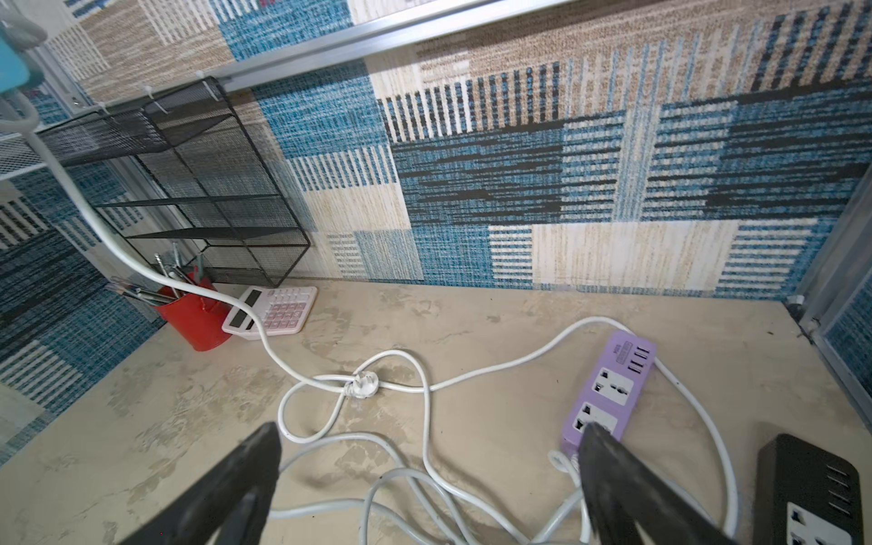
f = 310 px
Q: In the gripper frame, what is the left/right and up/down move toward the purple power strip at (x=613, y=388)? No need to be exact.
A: 20 centimeters to the right, 18 centimeters down
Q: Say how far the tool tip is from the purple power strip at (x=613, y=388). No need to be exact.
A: Roughly 33 centimeters
